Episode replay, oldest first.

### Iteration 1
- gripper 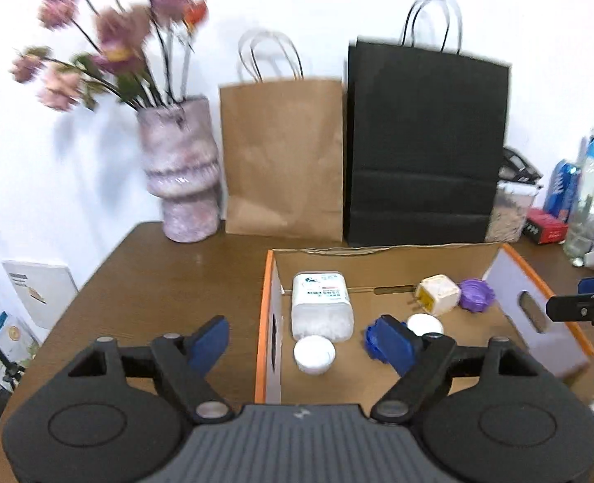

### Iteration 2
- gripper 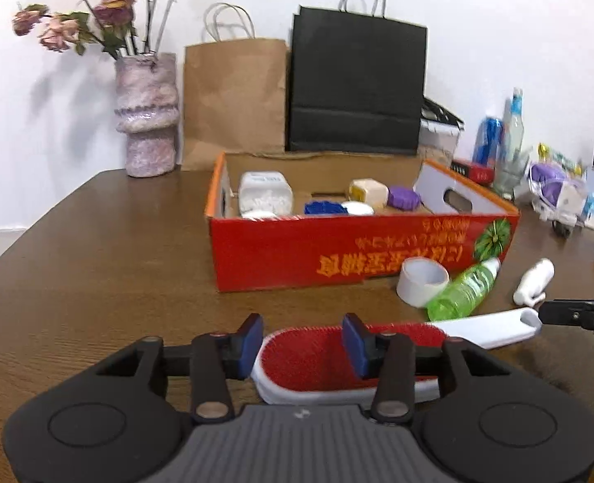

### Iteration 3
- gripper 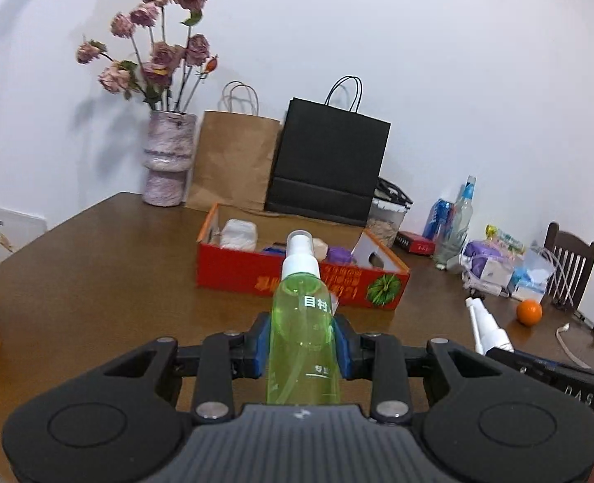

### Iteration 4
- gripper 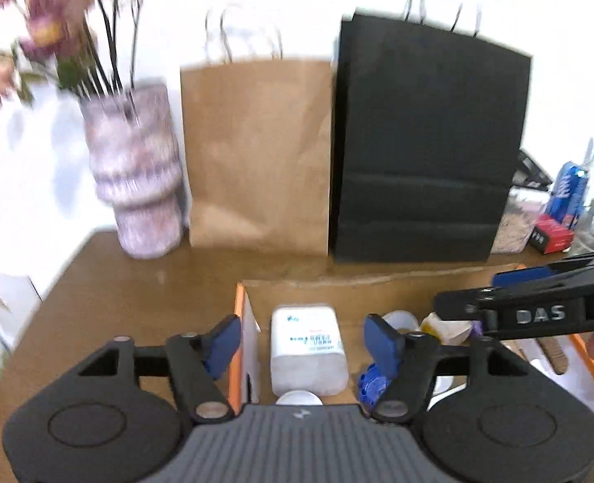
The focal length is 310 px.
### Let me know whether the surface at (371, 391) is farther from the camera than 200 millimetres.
yes

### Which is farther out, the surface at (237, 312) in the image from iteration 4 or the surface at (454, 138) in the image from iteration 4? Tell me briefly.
The surface at (454, 138) in the image from iteration 4, by depth.

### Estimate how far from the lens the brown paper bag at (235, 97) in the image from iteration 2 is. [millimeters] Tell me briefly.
Close to 529 millimetres.

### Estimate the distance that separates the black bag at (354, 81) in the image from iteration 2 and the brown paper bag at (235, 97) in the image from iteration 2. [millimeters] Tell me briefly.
roughly 224 millimetres

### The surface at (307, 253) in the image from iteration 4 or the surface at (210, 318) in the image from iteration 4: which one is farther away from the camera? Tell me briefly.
I'd go with the surface at (307, 253) in the image from iteration 4.

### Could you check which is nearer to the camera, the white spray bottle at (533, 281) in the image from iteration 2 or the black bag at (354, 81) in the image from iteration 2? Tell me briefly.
the white spray bottle

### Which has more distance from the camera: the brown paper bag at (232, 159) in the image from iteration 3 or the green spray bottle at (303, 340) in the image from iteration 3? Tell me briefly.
That's the brown paper bag.

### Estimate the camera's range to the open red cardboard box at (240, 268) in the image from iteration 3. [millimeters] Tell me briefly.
420 millimetres or so.

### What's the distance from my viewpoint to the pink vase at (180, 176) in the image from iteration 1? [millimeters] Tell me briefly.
Roughly 449 millimetres from the viewpoint.

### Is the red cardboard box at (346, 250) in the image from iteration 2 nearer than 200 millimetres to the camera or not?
no

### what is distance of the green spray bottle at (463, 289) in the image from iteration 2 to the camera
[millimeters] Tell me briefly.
Depth: 225 millimetres.

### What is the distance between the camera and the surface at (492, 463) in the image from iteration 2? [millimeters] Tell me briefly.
Roughly 36 millimetres.

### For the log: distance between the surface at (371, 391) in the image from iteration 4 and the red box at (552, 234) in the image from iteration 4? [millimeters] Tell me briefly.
Around 467 millimetres, point to point.

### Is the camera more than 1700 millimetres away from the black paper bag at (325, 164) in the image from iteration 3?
no

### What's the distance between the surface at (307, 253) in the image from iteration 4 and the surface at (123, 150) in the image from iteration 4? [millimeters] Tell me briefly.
That's roughly 283 millimetres.

